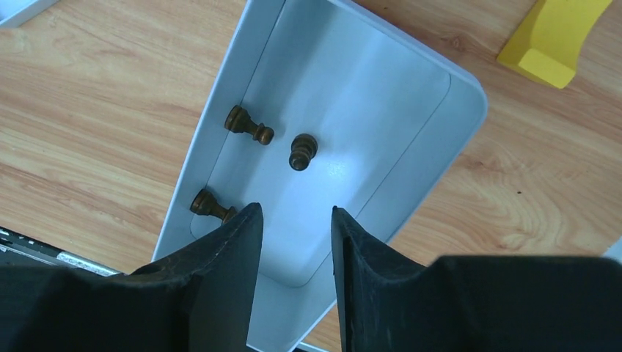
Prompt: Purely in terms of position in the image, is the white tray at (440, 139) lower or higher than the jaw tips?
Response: higher

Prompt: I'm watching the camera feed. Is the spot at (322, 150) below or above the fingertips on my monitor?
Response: above

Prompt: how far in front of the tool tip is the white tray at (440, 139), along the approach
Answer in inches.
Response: 1.1

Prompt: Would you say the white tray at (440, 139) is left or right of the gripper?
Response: right

